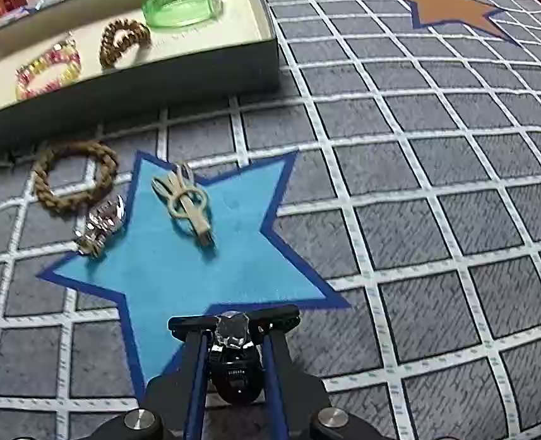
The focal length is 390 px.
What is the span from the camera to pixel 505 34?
0.918 ft

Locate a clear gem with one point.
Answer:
(232, 330)

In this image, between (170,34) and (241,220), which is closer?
(241,220)

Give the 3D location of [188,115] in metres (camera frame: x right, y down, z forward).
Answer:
(-0.048, -0.063, 0.223)

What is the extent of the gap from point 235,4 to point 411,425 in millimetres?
345

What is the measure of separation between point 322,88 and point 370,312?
0.144 metres

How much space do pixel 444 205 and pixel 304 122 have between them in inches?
3.44

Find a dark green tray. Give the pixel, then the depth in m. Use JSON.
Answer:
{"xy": [91, 114], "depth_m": 0.221}

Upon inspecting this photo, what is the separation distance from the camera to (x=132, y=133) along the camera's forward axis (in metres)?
0.219

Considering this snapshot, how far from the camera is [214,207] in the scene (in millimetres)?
180

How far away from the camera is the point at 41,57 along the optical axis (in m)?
0.286

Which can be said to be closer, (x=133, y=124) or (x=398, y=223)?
(x=398, y=223)

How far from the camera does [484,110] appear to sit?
213mm

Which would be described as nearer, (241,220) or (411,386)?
(411,386)

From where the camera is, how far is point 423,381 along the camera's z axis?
0.126 metres

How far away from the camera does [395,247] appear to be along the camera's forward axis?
160 mm

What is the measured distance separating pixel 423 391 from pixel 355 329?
36 millimetres

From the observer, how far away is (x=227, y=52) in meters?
0.204

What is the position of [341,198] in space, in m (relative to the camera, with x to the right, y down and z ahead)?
(0.033, -0.010, 0.178)
